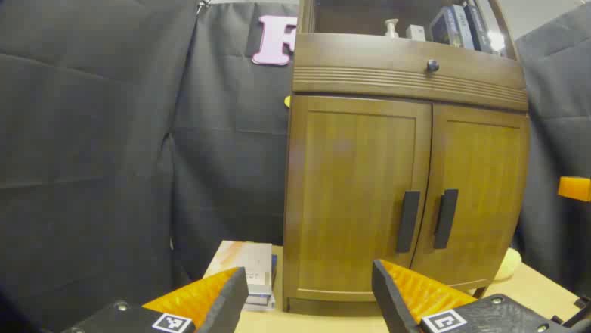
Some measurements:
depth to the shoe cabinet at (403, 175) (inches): 13.0
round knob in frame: Yes
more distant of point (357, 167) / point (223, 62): point (223, 62)
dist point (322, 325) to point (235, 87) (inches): 36.6
